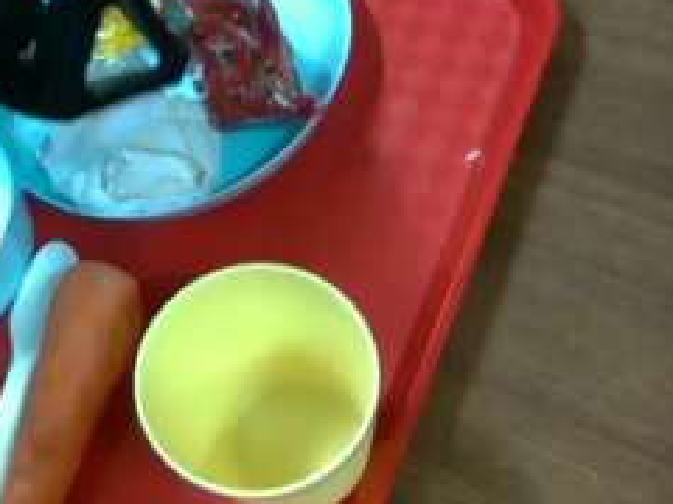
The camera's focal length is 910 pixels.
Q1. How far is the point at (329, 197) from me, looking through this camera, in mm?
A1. 407 millimetres

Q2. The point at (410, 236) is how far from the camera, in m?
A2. 0.392 metres

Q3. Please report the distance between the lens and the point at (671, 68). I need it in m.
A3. 0.415 metres

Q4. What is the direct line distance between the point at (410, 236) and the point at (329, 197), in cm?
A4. 4.0 centimetres

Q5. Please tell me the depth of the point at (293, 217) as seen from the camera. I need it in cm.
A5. 40.5 centimetres

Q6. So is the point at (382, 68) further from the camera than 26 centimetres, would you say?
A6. yep

